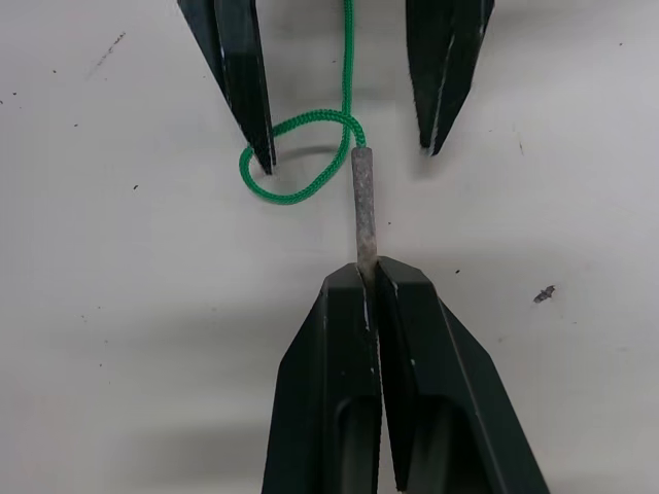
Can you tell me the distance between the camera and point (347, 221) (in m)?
0.114

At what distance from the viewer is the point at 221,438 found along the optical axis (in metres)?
0.104

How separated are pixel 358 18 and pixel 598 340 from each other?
0.395ft

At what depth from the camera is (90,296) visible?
0.365 ft

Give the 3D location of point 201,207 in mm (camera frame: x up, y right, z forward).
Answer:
(11, -37, 116)

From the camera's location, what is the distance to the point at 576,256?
11.7 cm

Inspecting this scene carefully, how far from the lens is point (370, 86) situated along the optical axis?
0.122m

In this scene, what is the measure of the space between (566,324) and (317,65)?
106 mm

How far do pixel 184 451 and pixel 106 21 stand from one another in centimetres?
13.5

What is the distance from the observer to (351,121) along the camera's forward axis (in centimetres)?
11.9

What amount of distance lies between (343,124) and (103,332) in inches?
3.53

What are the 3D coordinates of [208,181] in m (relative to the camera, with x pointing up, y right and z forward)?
(0.018, -0.035, 0.117)

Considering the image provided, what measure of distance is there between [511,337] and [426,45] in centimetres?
8.0

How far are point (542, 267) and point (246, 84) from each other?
9.4 centimetres

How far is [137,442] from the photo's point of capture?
0.341ft

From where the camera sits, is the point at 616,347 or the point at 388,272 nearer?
the point at 388,272

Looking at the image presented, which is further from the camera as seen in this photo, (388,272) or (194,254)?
(194,254)

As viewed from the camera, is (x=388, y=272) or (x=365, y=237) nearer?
(x=388, y=272)

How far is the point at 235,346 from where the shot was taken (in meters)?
0.108

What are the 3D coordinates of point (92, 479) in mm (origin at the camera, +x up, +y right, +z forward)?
(-60, -61, 102)

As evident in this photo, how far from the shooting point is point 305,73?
0.405ft
